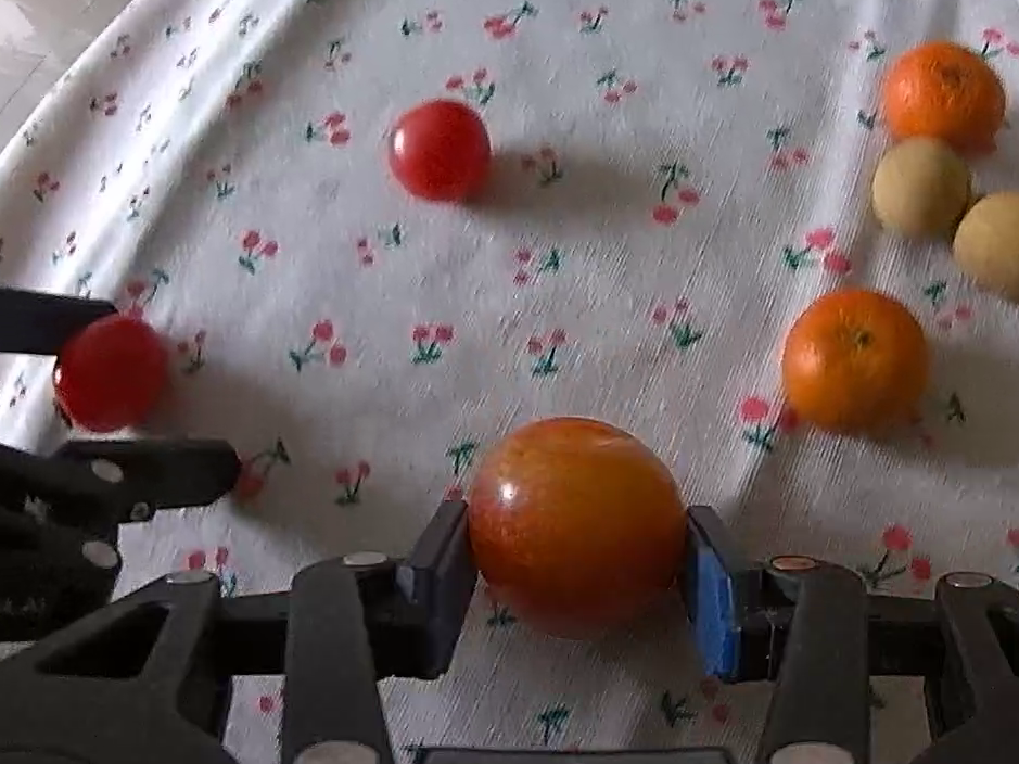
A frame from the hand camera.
In this shot, the vertical image direction of the big orange fruit located at [574, 510] with respect to the large orange located at [942, 93] is down.
Since the big orange fruit located at [574, 510] won't move, the large orange located at [942, 93] must go to the left in the image to meet it.
Moving the small orange located at [857, 348] over to the big orange fruit located at [574, 510] requires a horizontal shift in the frame to the left.
Judged by distance to the camera, the big orange fruit located at [574, 510] versus the large orange located at [942, 93] is closer.
The way the large orange located at [942, 93] must go, vertically in the frame, to land at the small orange located at [857, 348] is down.
